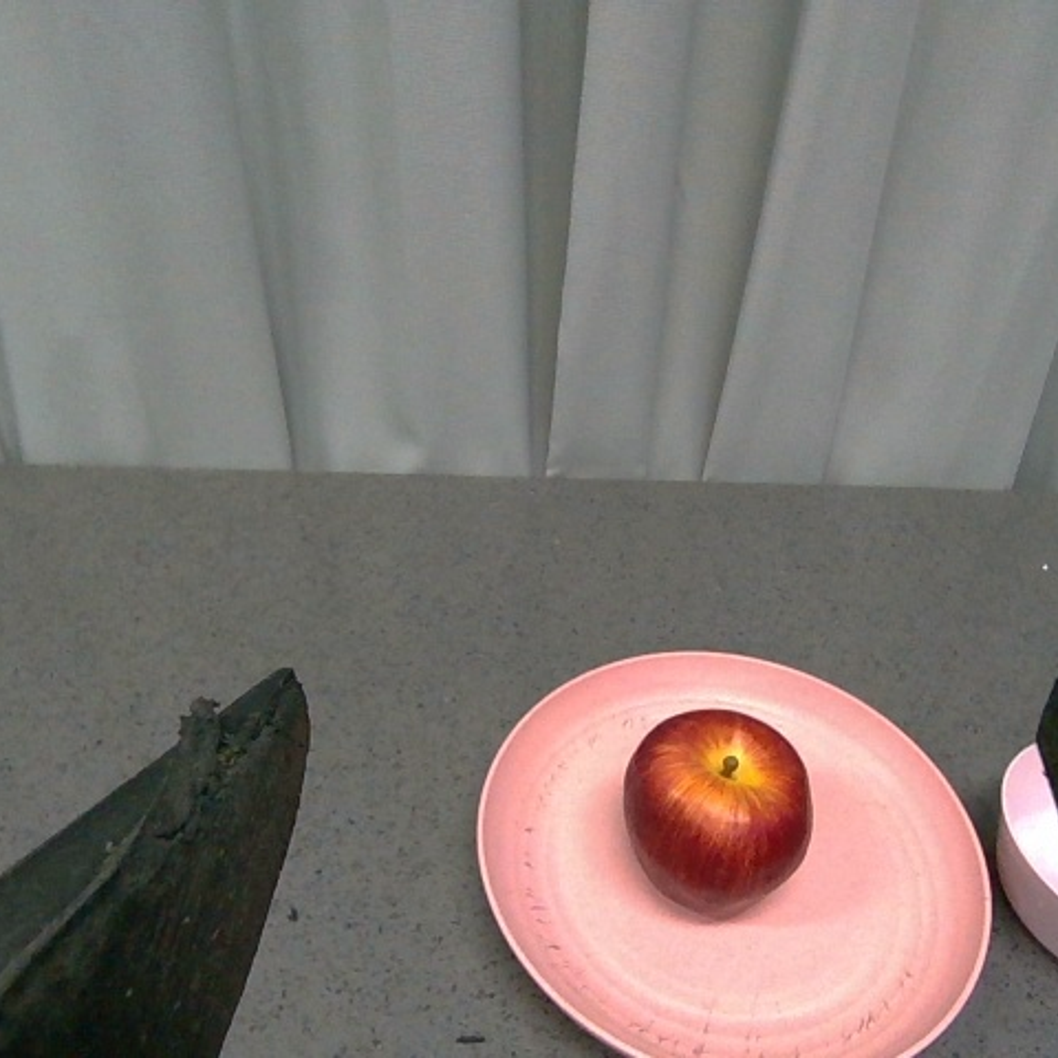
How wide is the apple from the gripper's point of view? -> About 3.1 inches.
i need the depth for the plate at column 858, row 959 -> About 14.4 inches.
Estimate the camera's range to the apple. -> About 14.1 inches.
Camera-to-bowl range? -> About 16.0 inches.
